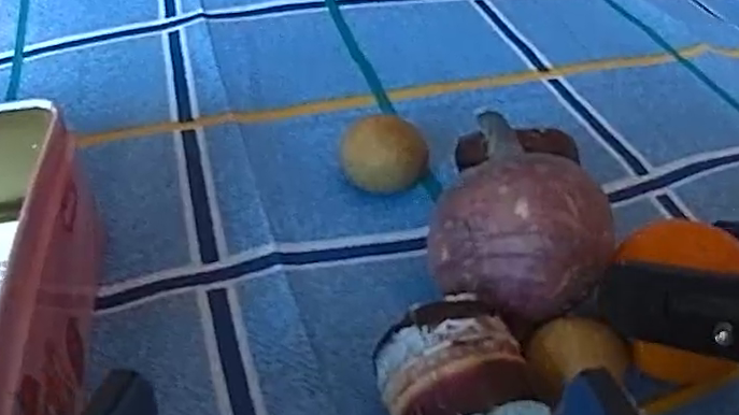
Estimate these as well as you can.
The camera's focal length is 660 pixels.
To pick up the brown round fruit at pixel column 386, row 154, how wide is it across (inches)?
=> About 1.1 inches.
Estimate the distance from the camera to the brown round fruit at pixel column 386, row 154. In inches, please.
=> About 8.2 inches.
